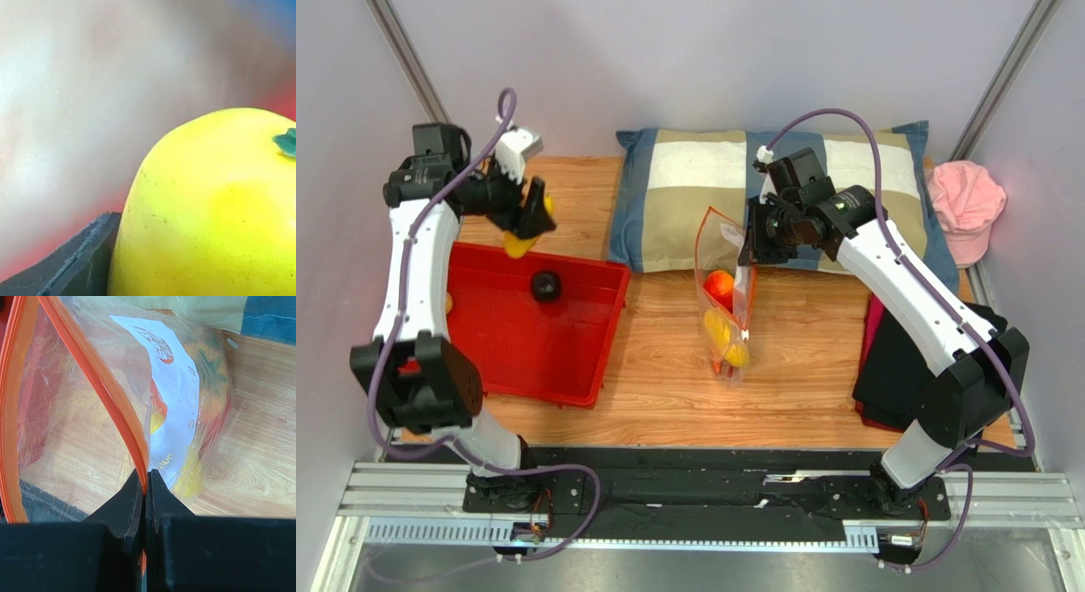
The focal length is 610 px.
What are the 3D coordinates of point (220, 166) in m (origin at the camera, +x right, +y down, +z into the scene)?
(0.014, 0.003, 0.111)

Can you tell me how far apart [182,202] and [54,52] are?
0.321 m

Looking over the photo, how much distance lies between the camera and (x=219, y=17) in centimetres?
40.5

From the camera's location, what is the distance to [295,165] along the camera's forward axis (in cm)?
11.0

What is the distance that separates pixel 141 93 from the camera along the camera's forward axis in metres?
0.408

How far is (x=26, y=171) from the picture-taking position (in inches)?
16.26

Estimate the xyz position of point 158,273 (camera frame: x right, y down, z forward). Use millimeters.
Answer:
(2, 22, 110)

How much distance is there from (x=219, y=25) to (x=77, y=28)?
9.3cm

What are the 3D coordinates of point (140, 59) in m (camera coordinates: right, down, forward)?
(-0.003, -0.058, 0.409)

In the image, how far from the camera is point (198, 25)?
0.406 metres

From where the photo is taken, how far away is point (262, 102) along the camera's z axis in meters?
0.399

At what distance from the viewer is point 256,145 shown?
0.113 metres

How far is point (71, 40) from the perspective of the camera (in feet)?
1.361

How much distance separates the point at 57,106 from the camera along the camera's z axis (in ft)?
1.356
